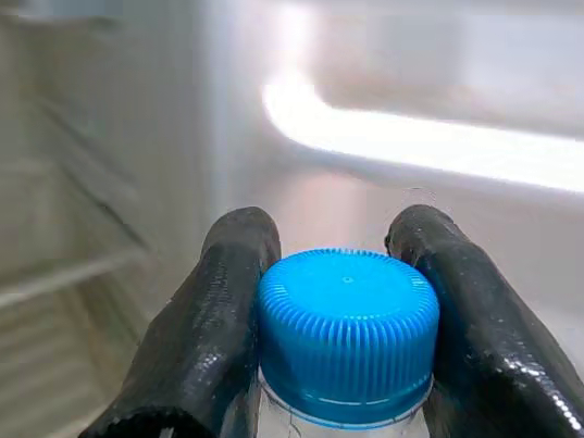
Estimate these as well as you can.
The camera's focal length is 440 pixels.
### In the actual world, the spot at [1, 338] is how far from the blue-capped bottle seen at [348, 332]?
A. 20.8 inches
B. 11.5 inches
A

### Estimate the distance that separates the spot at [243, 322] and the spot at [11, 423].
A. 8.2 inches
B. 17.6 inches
B

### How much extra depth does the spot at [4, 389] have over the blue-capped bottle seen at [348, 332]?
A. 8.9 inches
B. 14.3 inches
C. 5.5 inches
B

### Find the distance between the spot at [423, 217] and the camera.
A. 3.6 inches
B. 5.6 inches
A

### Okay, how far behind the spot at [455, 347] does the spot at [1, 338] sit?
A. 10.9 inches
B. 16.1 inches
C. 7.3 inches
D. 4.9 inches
B

